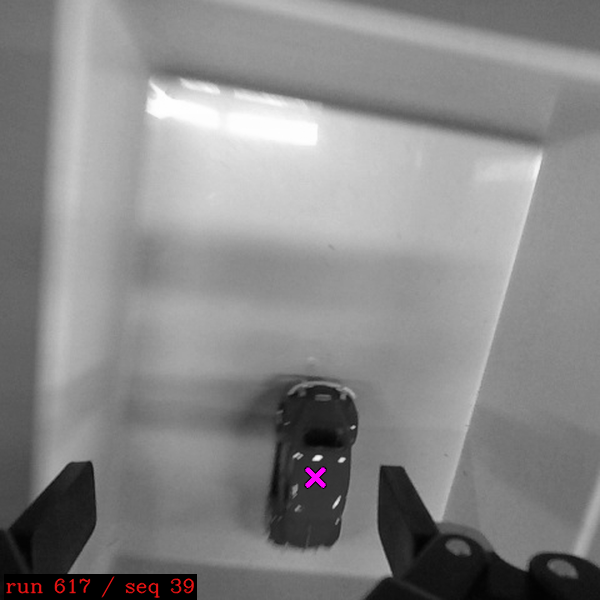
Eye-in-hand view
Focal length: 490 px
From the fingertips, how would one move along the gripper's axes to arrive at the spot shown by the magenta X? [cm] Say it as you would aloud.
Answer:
Right by three centimetres, down by four centimetres, forward by nine centimetres
